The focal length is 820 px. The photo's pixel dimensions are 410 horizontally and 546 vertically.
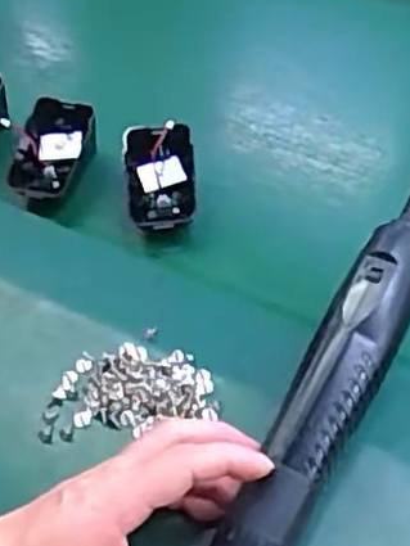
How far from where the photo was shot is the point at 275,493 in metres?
0.369

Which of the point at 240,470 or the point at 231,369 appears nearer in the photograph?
the point at 240,470

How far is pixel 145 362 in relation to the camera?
0.459 meters

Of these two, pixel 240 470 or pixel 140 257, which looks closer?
pixel 240 470

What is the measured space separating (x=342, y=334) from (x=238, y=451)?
7.8 centimetres

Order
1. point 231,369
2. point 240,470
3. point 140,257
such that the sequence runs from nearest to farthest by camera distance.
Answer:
point 240,470 < point 231,369 < point 140,257

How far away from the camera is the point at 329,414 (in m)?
0.381

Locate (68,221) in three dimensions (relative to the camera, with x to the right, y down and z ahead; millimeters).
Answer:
(-88, -34, 542)

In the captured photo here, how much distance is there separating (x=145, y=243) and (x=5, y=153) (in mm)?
119

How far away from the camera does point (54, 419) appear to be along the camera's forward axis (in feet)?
1.467

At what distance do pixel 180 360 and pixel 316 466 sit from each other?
11.1 cm

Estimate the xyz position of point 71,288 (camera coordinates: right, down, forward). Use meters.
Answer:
(-0.080, 0.009, 0.509)

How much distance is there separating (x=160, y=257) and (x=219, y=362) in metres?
0.092

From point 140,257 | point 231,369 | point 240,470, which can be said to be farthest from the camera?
point 140,257

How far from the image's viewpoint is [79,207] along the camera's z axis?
0.542 m

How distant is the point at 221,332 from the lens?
0.478 metres

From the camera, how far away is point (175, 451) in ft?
1.202

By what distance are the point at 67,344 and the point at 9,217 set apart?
4.02 inches

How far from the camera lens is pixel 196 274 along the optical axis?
508 mm

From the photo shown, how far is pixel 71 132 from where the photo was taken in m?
0.550

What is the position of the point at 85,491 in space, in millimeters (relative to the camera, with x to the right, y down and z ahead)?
(-49, 91, 356)
